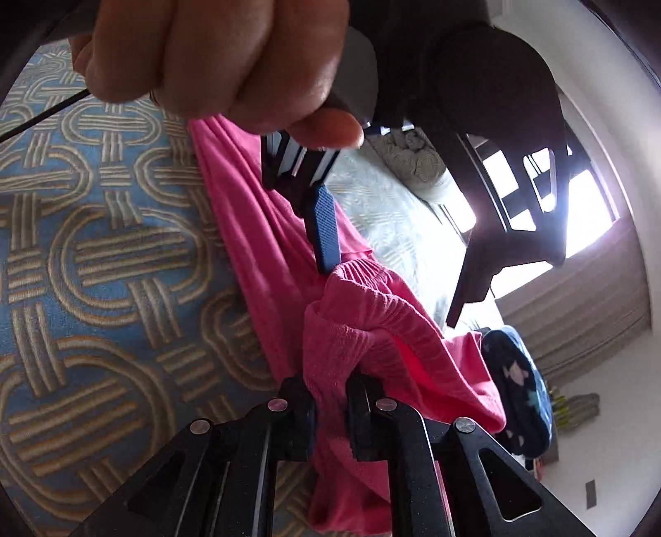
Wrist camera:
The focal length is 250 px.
The distance separating the surface at (114, 260) and the surface at (446, 467) is roughly 5.6 inches.
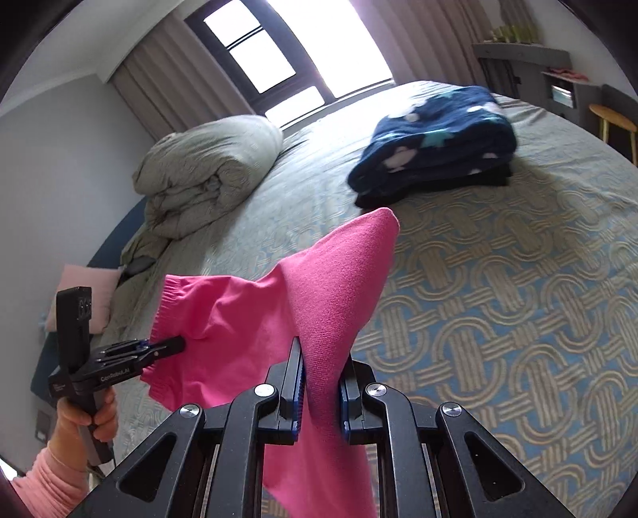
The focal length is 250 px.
The distance separating the surface at (222, 224) and the surface at (424, 350) is roughly 27.6 inches.
